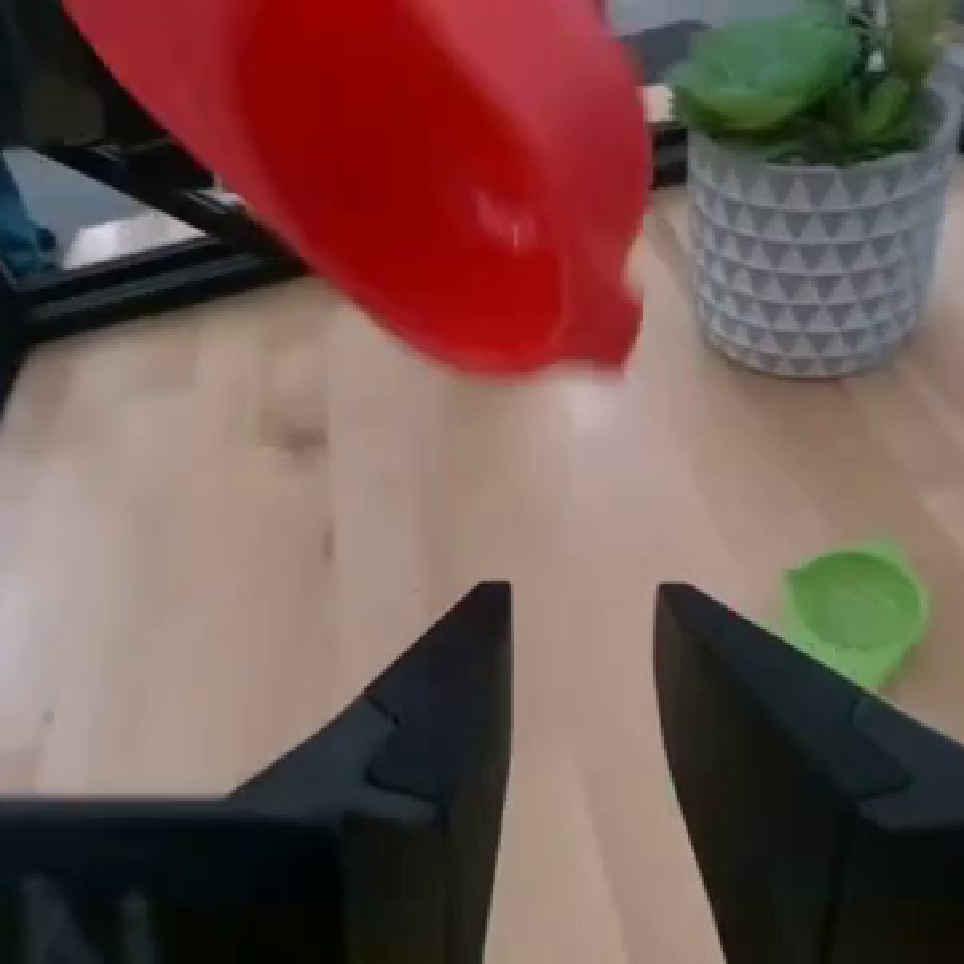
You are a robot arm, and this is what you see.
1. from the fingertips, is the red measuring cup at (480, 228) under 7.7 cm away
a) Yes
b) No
a) Yes
